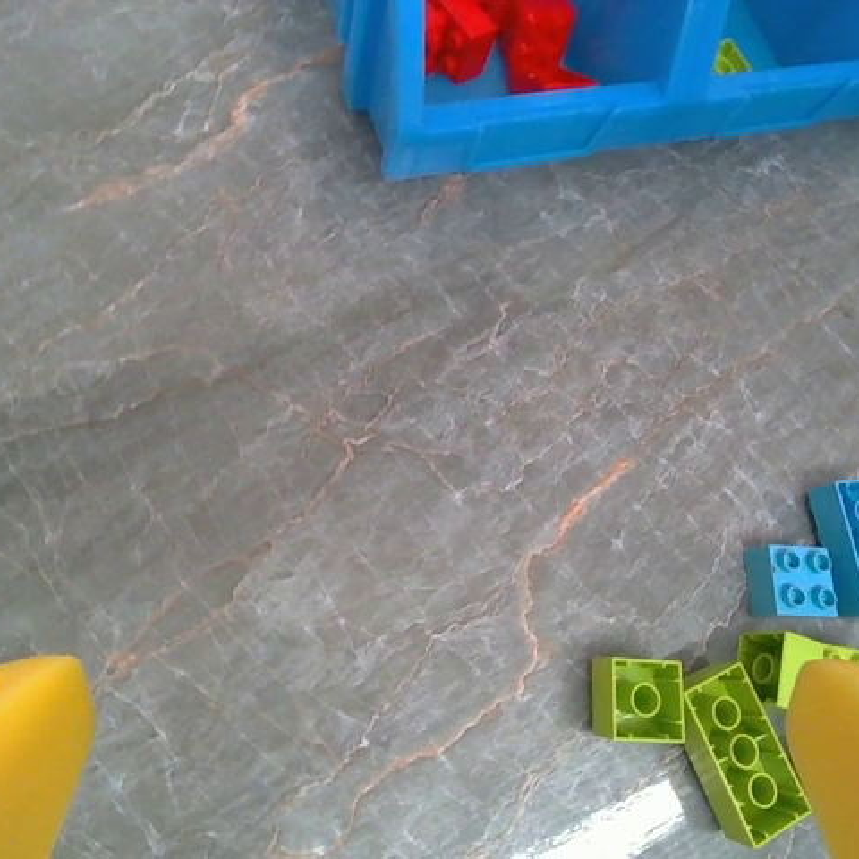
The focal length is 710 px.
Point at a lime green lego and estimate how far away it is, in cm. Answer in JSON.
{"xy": [743, 768], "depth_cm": 28.5}
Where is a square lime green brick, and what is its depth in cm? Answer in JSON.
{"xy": [773, 657], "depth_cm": 30.2}
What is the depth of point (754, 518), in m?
0.347
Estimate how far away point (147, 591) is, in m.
0.276
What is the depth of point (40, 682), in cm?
8.3
